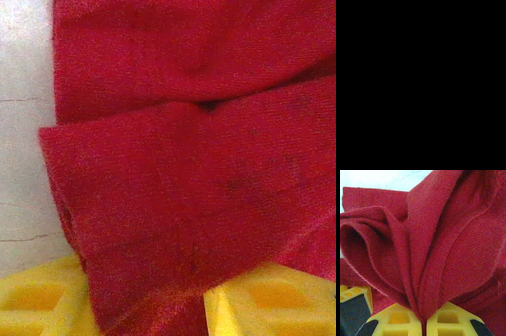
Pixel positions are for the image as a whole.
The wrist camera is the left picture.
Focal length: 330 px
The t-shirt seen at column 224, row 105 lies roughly 1.9 in from the fingertips.
